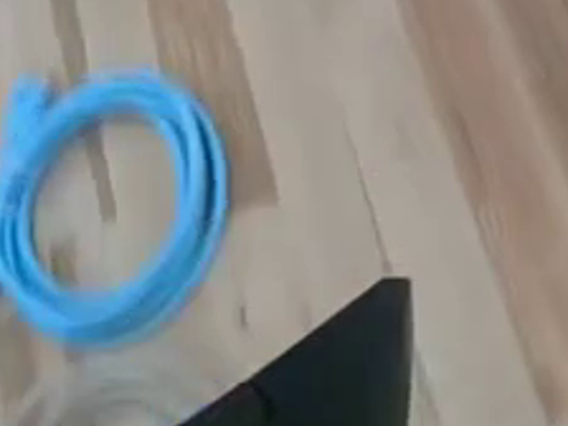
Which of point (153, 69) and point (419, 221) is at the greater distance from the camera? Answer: Point (153, 69) is farther.
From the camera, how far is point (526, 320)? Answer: The camera is 13.6 inches from point (526, 320).
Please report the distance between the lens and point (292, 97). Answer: About 16.8 inches.
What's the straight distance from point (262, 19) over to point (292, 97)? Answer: I'd say 2.0 inches.
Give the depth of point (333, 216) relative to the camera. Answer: About 15.7 inches.
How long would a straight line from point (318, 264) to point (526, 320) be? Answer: Somewhere around 4.1 inches.
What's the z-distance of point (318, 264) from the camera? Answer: About 15.7 inches.
